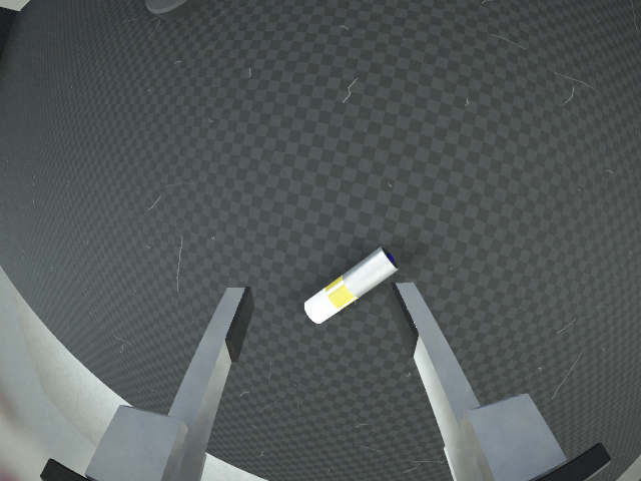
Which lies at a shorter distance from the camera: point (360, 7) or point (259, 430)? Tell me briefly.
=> The nearer to the camera, of point (360, 7) and point (259, 430), is point (360, 7).
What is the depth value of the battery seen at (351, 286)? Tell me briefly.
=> Looking through the camera, the battery seen at (351, 286) is about 17.1cm away.
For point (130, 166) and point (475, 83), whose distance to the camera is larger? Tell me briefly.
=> Between point (130, 166) and point (475, 83), the object deeper in the scene is point (130, 166).
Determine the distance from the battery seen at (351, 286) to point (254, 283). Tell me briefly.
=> The vector from the battery seen at (351, 286) to point (254, 283) has a length of 7.7cm.
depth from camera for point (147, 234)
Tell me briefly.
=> Measured from the camera, point (147, 234) is 22.4cm away.
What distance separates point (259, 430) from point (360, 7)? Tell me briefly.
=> Measured in 3D, the distance from point (259, 430) to point (360, 7) is 38.5cm.
